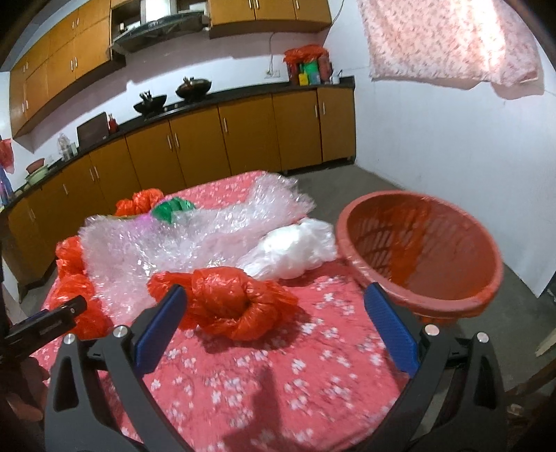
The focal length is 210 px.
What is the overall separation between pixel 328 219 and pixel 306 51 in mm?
1681

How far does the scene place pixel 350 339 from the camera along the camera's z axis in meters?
0.16

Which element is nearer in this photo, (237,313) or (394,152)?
(237,313)

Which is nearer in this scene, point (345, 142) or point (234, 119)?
point (234, 119)

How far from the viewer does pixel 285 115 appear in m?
1.52

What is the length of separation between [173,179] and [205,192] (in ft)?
4.15

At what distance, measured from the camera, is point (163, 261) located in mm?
214

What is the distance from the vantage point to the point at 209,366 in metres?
0.15

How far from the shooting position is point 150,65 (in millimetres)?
1340

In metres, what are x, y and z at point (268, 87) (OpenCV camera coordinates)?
(-0.094, -1.410, 1.817)

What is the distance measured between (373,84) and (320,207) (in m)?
1.10

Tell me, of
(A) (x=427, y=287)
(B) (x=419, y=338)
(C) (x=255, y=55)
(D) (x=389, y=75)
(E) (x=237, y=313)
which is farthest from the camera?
(C) (x=255, y=55)

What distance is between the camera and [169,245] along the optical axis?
234mm

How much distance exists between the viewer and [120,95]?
1.37 meters

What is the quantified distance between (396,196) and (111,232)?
0.46 metres

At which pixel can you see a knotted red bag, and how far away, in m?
[229, 303], 0.155 m

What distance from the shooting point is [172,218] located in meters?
0.25

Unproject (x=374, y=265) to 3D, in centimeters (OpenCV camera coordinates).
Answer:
(21.6, 8.5, 43.6)
